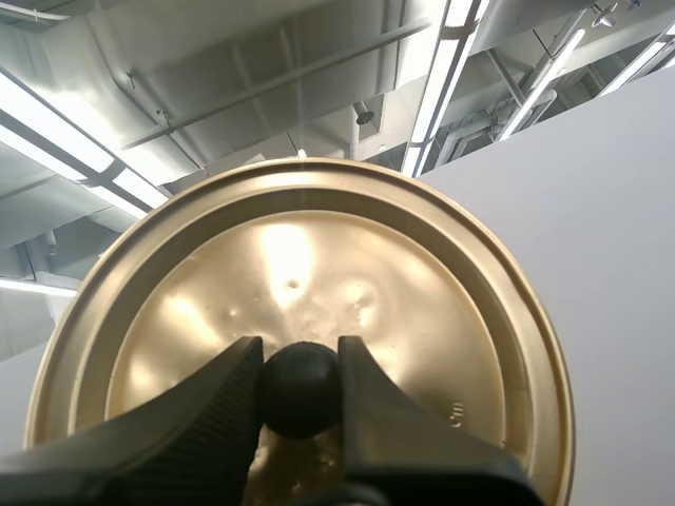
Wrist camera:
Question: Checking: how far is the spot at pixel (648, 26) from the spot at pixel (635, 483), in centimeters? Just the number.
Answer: 296.9

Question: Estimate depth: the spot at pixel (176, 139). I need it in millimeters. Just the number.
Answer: 1921

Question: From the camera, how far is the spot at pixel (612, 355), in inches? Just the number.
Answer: 12.3

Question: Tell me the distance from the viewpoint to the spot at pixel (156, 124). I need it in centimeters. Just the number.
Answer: 179.4

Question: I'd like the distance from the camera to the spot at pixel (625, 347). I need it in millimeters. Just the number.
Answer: 313

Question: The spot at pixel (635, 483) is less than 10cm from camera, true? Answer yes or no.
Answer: No

